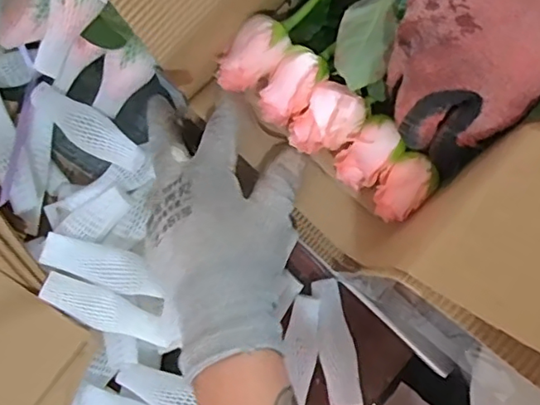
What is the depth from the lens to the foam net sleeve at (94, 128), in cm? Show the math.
Edge pixels: (33, 90), (141, 166)
Physical size parallel to the image plane ≈ 9.1 cm
Size in pixels = √((141 − 33)² + (166 − 90)²) = 132 px
Focal length ≈ 580 px
Depth = focal length × physical size / size in pixels = 580 × 9.1 / 132 = 40.0 cm
